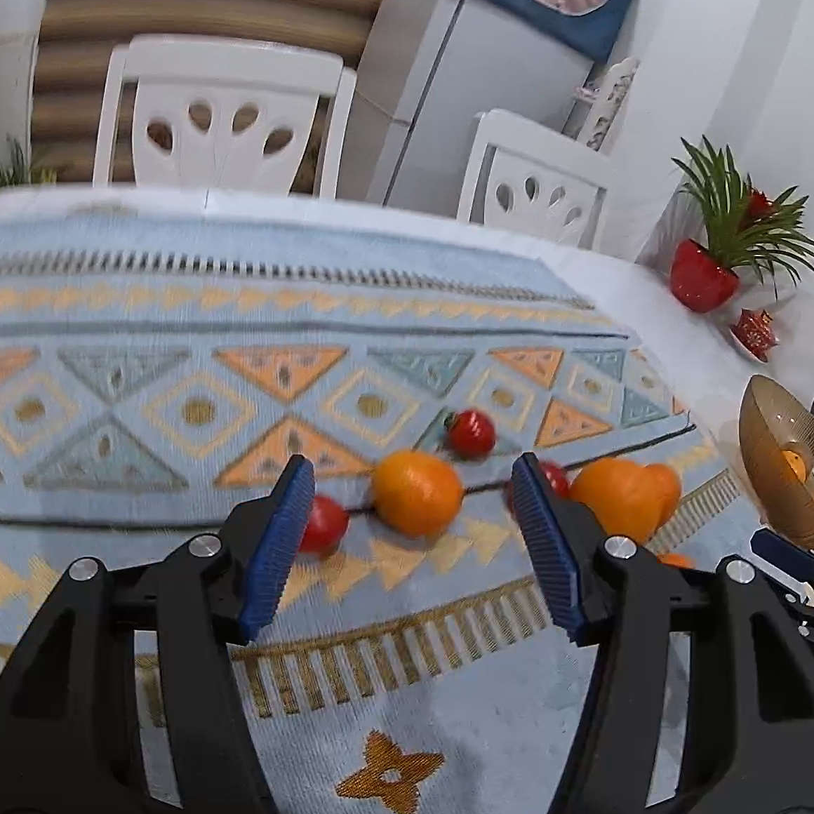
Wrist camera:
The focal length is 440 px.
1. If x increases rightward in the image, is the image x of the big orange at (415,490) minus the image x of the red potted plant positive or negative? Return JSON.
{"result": "negative"}
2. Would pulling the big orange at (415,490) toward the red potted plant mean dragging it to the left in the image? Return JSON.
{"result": "no"}
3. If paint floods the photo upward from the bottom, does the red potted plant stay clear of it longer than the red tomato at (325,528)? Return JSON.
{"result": "yes"}
